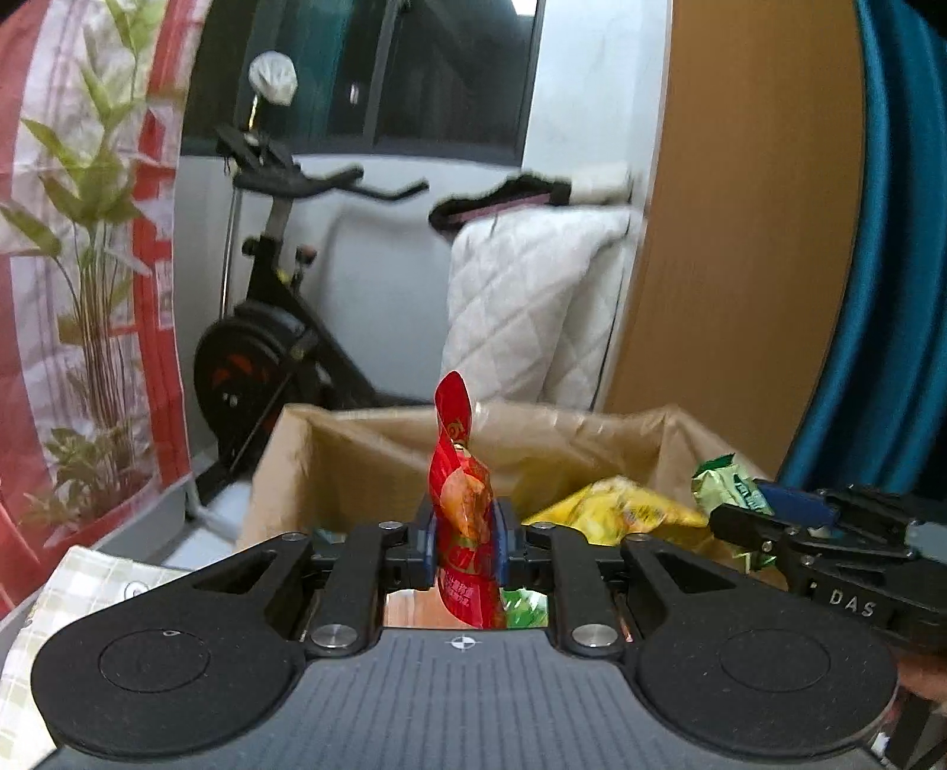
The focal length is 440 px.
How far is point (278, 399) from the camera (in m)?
1.078
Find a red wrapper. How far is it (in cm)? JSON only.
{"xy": [458, 482], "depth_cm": 11.9}
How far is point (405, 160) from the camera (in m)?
1.039
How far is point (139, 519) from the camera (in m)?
0.765
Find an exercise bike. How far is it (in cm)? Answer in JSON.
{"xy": [267, 354], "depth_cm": 101.7}
